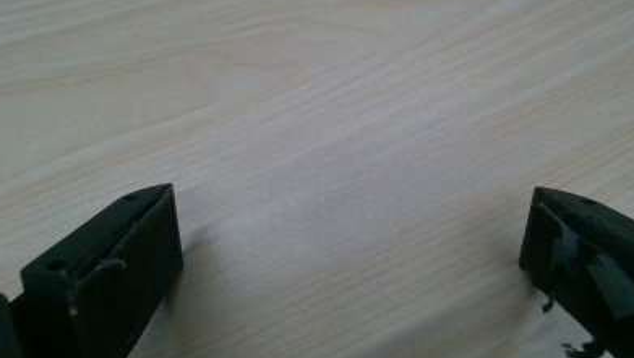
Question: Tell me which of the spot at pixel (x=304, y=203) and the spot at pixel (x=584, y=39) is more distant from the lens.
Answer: spot at pixel (x=584, y=39)

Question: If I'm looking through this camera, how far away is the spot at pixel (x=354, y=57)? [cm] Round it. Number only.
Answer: 14

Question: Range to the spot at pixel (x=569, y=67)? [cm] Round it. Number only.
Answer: 14

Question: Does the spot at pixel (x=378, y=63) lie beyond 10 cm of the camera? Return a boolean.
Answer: True

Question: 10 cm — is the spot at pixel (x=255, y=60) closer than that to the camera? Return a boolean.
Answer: False

